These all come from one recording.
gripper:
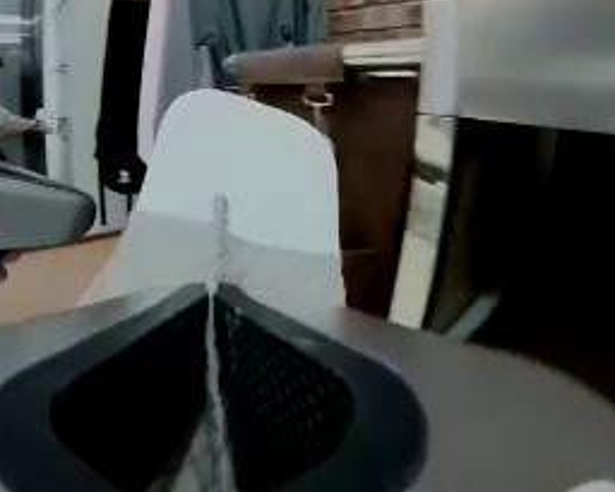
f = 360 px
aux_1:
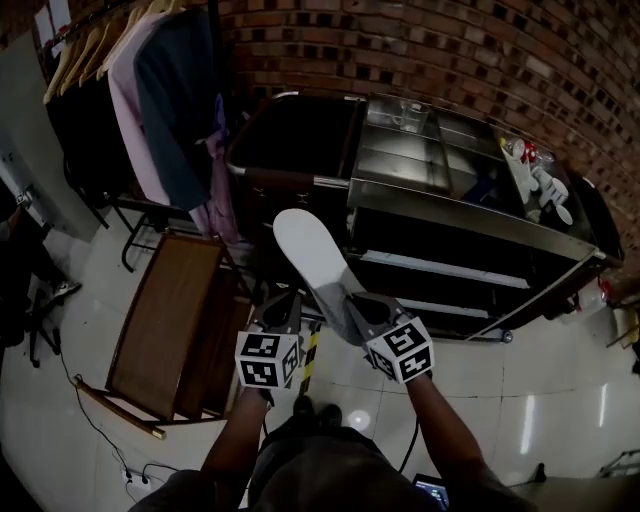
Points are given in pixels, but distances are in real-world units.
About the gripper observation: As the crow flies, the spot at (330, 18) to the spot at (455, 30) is 776 mm.
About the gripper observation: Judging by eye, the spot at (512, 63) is 192 mm from the camera.
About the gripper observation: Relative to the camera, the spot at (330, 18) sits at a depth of 834 mm.
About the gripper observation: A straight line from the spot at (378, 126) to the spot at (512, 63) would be 127 mm long.
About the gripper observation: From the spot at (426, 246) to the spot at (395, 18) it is 679 mm.
